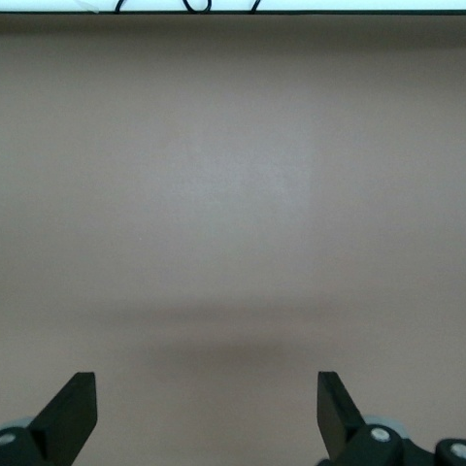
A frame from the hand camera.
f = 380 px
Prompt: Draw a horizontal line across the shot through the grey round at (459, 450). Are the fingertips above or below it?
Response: The fingertips appear above the grey round at (459, 450) in the shot.

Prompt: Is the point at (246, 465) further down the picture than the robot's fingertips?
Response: Yes.

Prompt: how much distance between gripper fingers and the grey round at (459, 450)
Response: 3.9 inches away.

